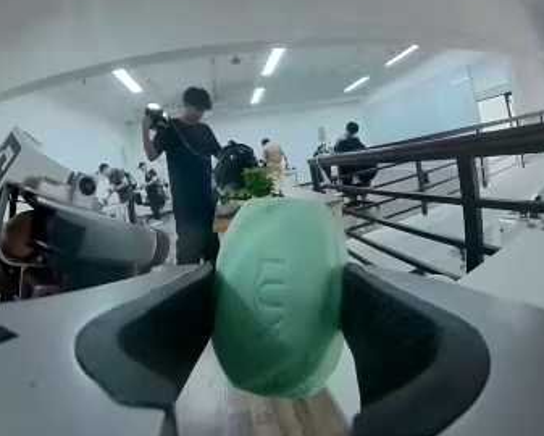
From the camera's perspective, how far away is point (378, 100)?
18.345 feet

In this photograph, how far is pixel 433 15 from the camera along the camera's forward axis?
212.0cm

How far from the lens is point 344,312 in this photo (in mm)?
101

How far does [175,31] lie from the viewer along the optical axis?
169.6 cm

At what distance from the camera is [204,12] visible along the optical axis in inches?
66.11

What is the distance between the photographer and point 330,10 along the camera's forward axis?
1893 millimetres

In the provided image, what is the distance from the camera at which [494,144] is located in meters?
0.563

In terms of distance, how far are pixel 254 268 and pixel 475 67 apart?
22.137 ft

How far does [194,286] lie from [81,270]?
10.3 cm

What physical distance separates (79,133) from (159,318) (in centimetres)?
542.0

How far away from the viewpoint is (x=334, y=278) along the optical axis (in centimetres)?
9.6

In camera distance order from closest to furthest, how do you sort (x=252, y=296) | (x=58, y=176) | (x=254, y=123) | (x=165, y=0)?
(x=252, y=296)
(x=58, y=176)
(x=165, y=0)
(x=254, y=123)

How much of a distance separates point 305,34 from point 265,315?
8.641 ft

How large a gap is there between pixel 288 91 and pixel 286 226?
230.01 inches

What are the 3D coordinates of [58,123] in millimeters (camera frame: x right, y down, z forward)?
(-3728, -1382, 3217)

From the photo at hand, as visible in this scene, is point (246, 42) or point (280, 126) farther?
point (280, 126)

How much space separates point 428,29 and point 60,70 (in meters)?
4.294

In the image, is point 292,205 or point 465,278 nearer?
point 292,205

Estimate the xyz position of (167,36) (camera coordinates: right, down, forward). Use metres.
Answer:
(-0.992, -1.587, 1.697)

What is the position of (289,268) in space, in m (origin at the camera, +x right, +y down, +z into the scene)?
(0.007, 0.019, 0.094)

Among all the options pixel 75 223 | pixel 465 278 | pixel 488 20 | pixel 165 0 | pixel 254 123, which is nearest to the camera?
pixel 75 223

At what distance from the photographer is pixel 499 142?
54.7 cm

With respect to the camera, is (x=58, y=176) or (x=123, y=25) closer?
(x=58, y=176)
